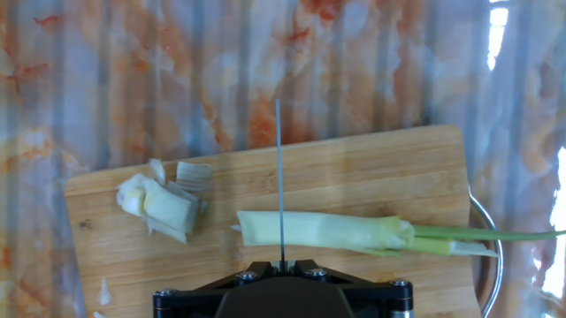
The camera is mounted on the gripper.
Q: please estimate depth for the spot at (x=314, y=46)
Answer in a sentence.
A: Along the camera's viewing axis, the spot at (x=314, y=46) is 343 mm out.
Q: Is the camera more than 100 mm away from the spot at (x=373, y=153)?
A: Yes.
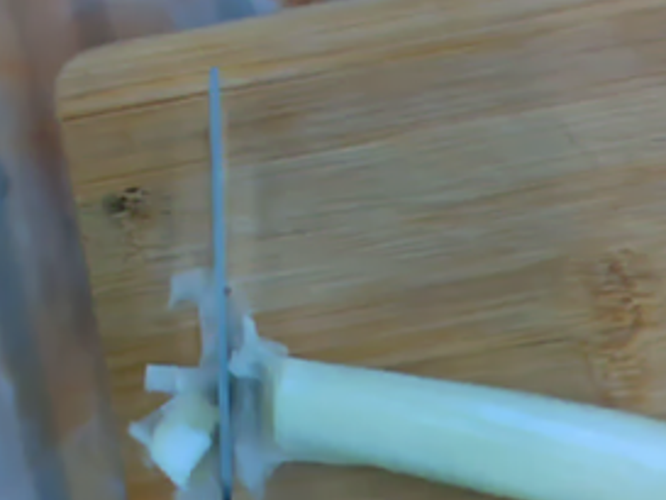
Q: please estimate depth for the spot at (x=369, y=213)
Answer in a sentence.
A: Along the camera's viewing axis, the spot at (x=369, y=213) is 295 mm out.
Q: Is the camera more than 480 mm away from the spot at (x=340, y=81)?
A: No.
